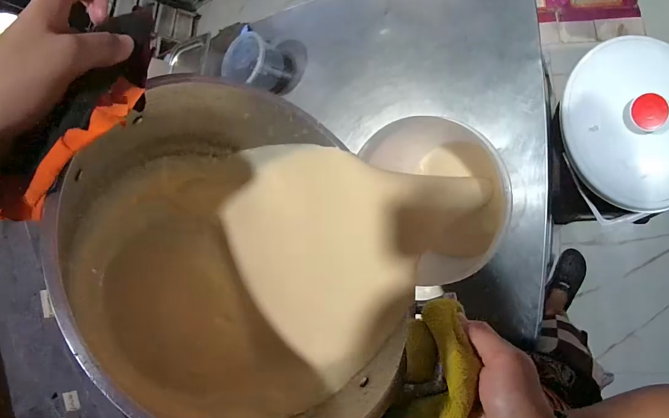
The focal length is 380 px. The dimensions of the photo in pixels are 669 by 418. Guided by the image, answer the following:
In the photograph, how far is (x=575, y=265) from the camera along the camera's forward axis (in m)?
1.06

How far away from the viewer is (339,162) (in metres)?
0.33

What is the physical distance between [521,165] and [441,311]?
337mm

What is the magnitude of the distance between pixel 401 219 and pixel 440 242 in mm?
82

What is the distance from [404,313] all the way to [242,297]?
6.94 inches

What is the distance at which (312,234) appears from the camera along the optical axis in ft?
1.11

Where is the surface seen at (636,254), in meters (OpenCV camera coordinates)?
(0.959, 0.160, 0.918)

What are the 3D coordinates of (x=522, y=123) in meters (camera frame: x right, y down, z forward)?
(0.269, -0.124, 0.486)

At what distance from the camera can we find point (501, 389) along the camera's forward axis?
19.8 cm

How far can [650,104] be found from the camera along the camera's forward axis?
348 mm

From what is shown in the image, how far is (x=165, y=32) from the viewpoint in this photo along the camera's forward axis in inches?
78.62

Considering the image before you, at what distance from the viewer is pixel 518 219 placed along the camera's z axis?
1.622 feet

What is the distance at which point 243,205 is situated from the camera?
1.241 ft

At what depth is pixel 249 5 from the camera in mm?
1764

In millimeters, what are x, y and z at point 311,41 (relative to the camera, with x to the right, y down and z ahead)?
(-52, -328, 694)

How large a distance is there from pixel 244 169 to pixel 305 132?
0.08 metres
